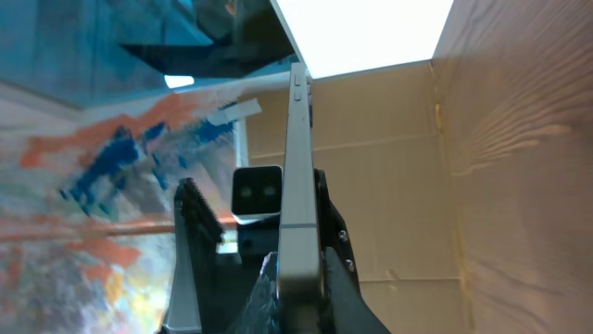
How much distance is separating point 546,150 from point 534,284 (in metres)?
0.200

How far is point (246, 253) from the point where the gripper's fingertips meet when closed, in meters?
0.103

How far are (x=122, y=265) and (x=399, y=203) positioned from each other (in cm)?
92.6

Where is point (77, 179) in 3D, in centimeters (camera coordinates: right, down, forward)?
(-80.3, 5.1, 110.6)

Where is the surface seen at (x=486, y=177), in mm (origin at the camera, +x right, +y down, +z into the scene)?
(349, 22, 539)

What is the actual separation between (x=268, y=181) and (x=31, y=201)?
1.344 m

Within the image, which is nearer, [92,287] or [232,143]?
[232,143]

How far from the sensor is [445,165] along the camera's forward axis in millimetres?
780

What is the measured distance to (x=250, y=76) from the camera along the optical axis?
3.168ft

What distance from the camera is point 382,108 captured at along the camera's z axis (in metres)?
0.843

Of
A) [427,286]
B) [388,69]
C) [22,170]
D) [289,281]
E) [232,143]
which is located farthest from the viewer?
[22,170]

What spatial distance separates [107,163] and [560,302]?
4.080 feet

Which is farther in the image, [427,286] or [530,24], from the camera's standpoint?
[427,286]

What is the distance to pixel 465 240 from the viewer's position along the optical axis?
2.356 feet

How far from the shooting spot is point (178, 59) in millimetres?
964

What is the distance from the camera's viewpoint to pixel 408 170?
804 millimetres

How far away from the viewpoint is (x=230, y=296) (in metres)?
0.182

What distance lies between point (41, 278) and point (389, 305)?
1212 millimetres

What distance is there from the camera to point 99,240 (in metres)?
1.052

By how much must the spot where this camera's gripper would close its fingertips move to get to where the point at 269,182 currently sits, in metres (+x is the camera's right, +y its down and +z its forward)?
(-0.019, -0.022, 0.142)

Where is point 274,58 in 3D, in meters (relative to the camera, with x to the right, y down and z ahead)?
(-0.058, -0.329, 0.927)

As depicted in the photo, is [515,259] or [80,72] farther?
[80,72]

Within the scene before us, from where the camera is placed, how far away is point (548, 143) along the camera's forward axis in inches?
13.58

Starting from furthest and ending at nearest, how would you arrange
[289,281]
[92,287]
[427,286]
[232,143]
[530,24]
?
[92,287] → [232,143] → [427,286] → [530,24] → [289,281]

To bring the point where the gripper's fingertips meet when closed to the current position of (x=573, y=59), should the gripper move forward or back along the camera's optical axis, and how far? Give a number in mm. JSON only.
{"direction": "forward", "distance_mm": 196}

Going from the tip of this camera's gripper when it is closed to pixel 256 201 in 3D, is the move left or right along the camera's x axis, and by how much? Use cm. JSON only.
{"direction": "left", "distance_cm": 2.8}

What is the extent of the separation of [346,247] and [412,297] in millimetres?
717
